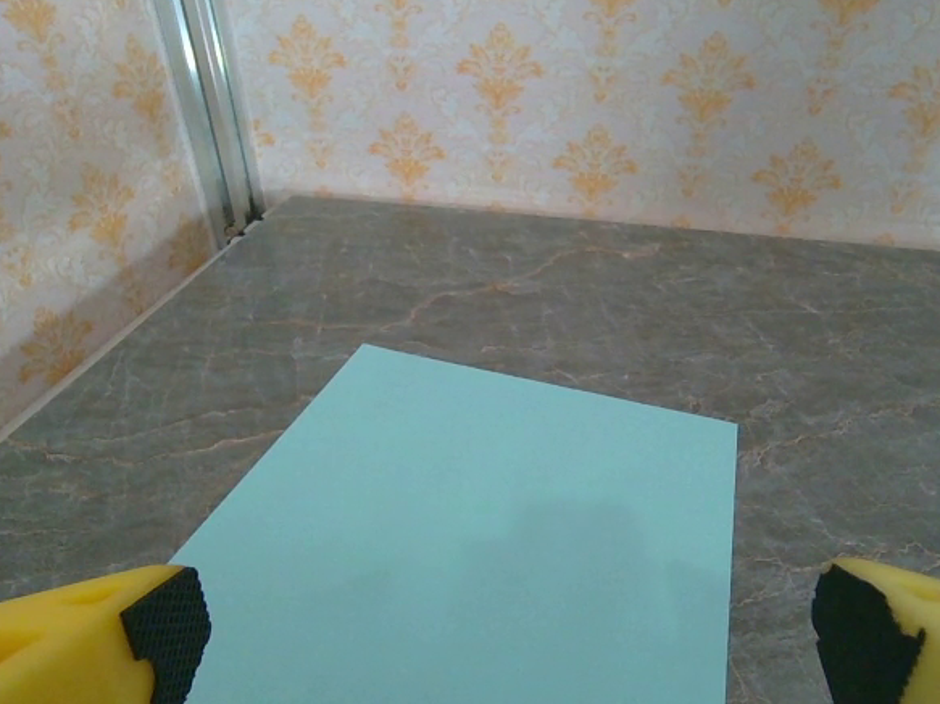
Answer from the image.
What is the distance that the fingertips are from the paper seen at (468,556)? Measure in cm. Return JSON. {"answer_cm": 14.0}
